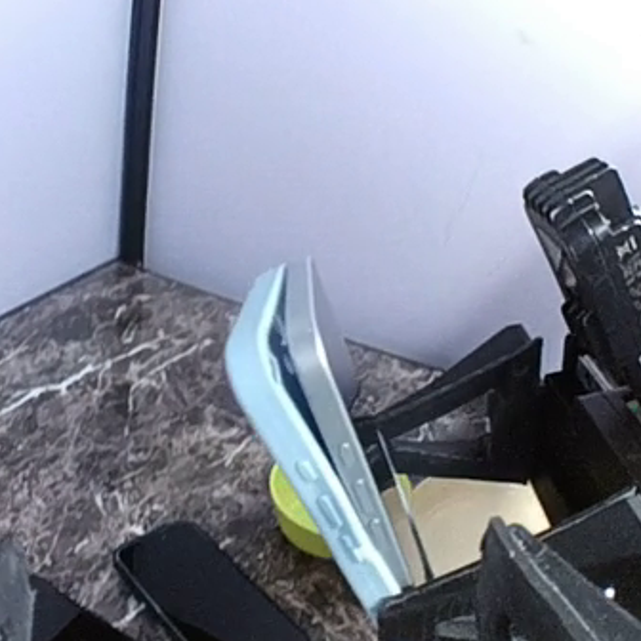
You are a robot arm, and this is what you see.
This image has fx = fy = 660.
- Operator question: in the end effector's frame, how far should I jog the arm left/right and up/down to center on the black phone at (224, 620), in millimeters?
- left by 15 mm and down by 319 mm
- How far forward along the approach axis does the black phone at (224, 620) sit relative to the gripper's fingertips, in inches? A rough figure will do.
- 7 in
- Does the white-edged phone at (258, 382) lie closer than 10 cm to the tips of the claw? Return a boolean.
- true
